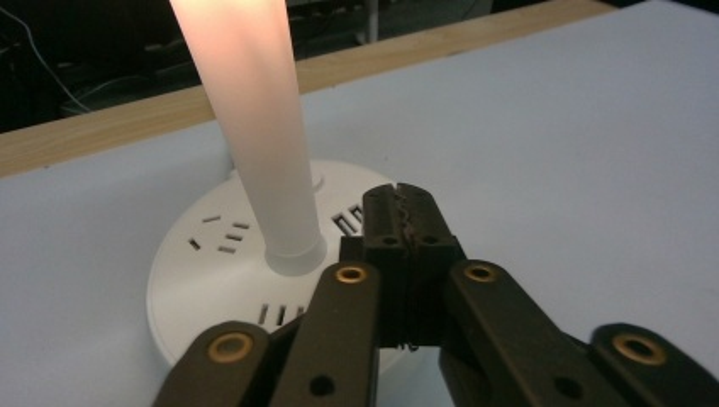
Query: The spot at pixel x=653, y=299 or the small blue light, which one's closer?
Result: No small blue light in view
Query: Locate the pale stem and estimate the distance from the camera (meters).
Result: x=255, y=128, 0.09 meters
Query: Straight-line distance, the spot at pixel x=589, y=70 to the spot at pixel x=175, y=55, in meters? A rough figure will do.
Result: 1.59 meters
